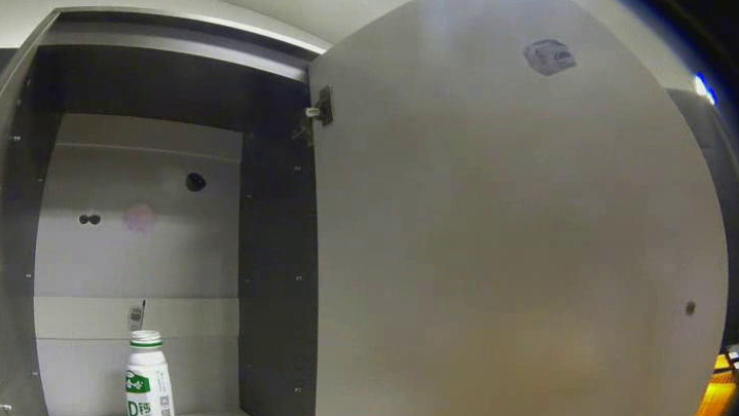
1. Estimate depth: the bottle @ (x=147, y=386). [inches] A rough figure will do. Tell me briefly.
The bottle @ (x=147, y=386) has a depth from the camera of 10 inches.
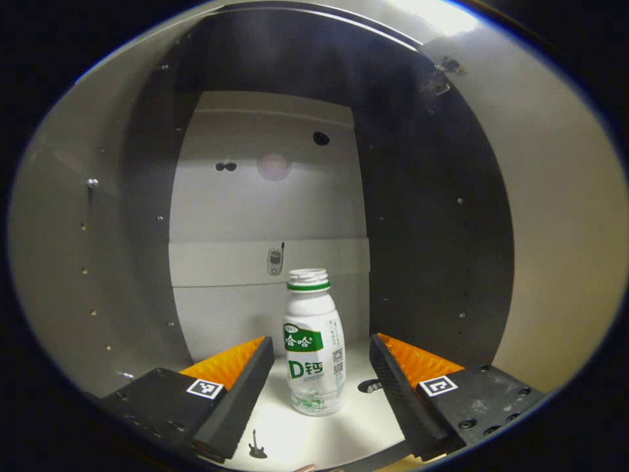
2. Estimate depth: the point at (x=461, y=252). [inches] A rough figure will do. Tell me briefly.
The point at (x=461, y=252) has a depth from the camera of 8 inches.
